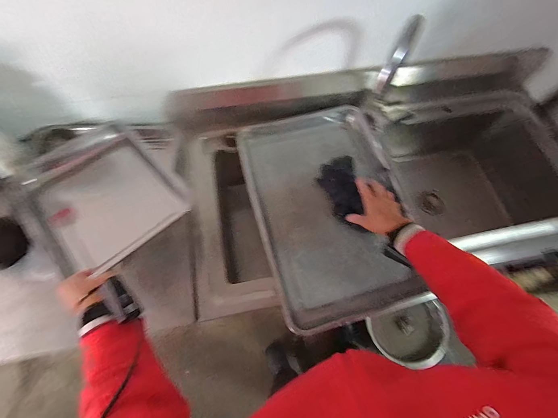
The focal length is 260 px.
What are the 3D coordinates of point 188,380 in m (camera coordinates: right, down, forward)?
(-0.411, 0.778, 1.197)

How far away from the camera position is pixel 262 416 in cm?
26.8

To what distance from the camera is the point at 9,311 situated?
2.094ft

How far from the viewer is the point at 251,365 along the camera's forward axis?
1.288 meters

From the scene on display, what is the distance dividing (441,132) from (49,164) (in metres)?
1.347

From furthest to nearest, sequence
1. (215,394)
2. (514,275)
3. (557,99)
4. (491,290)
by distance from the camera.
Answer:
(514,275) > (215,394) > (557,99) > (491,290)

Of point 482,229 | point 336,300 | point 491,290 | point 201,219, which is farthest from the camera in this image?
point 482,229

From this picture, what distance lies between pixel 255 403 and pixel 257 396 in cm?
2.9

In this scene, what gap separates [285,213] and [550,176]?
0.877 metres

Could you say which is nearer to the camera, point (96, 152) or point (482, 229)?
point (96, 152)

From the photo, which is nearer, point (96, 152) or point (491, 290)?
point (491, 290)

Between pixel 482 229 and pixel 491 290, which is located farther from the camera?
pixel 482 229

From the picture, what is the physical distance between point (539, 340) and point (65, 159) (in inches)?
37.98

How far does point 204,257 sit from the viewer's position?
2.236 ft

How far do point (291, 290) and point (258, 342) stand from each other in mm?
841

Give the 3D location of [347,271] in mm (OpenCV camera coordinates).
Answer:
(170, 154, 654)

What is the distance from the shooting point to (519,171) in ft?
3.081

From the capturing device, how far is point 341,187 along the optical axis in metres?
0.740

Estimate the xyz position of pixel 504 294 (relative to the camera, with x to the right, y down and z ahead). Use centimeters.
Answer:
(30.3, 11.6, 35.6)

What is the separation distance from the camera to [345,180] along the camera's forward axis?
0.750 meters

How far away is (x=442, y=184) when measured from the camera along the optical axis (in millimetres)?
1174

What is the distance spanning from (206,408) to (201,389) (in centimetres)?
7.8

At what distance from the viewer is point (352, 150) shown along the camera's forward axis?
31.17 inches
